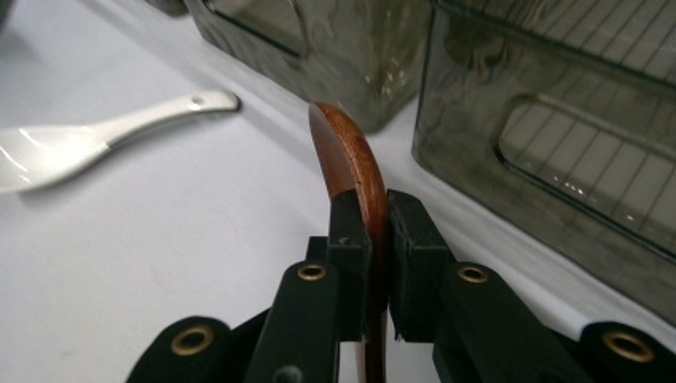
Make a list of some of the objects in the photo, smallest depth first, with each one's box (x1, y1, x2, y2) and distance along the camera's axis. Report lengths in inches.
1. transparent gray plastic container: [187, 0, 432, 132], 5.4 in
2. transparent gray plastic container: [413, 0, 676, 324], 6.5 in
3. white ceramic spoon: [0, 91, 239, 193], 7.1 in

